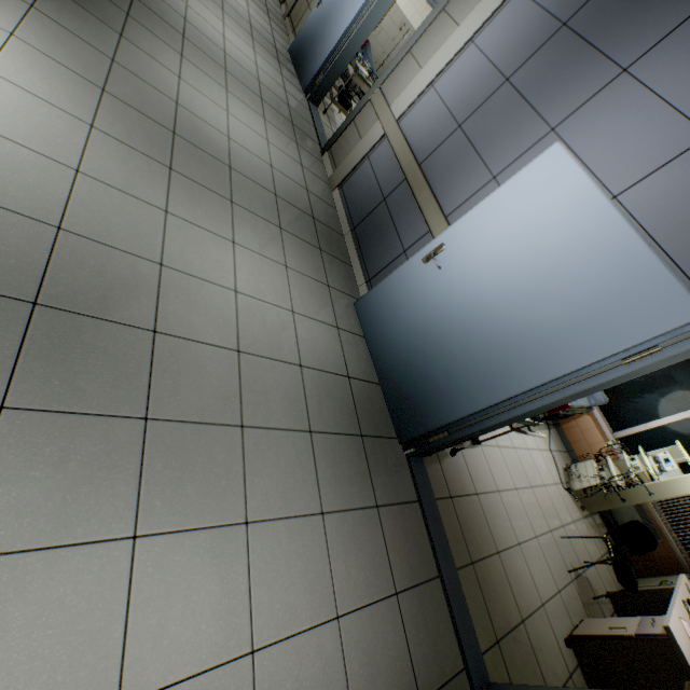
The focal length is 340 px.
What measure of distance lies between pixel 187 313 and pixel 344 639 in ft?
6.50

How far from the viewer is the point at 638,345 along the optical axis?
6.36 feet

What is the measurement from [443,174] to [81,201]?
9.56 ft

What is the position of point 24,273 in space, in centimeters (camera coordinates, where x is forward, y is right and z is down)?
(158, -147, -33)

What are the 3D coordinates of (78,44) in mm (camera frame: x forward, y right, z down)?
(2600, -2011, -2262)

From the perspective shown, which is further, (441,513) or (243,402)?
(441,513)

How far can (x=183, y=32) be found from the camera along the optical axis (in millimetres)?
3918

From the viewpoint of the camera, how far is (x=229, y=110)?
3750 millimetres

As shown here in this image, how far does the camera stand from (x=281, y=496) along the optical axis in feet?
6.32

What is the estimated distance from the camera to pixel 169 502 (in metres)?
1.54

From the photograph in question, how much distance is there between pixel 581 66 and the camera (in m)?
2.58

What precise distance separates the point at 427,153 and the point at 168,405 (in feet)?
11.1

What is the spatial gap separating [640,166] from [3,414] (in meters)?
3.54

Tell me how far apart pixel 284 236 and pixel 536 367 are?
94.2 inches

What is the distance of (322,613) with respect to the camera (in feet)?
5.78

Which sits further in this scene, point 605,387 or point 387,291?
point 387,291

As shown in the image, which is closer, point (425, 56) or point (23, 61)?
point (23, 61)

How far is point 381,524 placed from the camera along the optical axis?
233 centimetres

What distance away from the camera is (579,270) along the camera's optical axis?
2143 millimetres

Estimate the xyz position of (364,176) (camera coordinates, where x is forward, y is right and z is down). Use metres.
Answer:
(4.21, 0.24, -2.06)

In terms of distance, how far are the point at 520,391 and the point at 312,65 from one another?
6.33 metres

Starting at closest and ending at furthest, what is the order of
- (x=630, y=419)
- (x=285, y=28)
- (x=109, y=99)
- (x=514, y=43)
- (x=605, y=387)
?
(x=605, y=387) → (x=109, y=99) → (x=514, y=43) → (x=630, y=419) → (x=285, y=28)

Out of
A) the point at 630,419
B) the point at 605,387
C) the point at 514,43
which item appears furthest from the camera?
the point at 630,419
